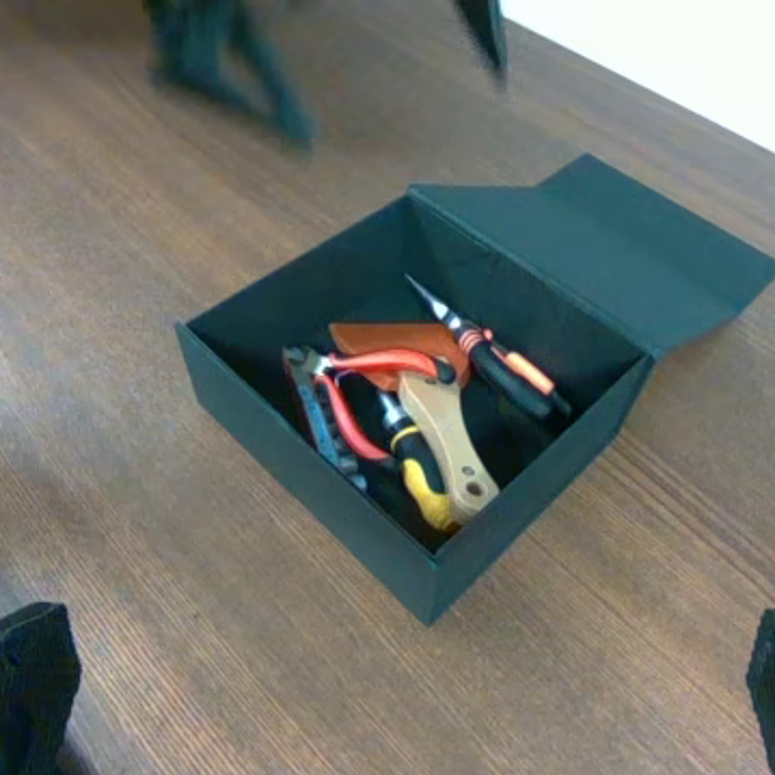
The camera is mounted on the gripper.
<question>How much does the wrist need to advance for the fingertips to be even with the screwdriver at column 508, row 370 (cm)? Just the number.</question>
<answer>33.4</answer>
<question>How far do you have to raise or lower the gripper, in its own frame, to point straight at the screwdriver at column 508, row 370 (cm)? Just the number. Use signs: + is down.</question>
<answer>10.3</answer>
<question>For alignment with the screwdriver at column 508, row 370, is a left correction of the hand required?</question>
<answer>No.</answer>
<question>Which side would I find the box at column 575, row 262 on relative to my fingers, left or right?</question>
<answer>right</answer>
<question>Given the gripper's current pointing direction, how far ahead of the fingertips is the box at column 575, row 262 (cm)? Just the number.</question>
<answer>38.5</answer>
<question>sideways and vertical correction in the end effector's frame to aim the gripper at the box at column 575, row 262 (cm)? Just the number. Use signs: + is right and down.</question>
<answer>(10.5, 4.7)</answer>
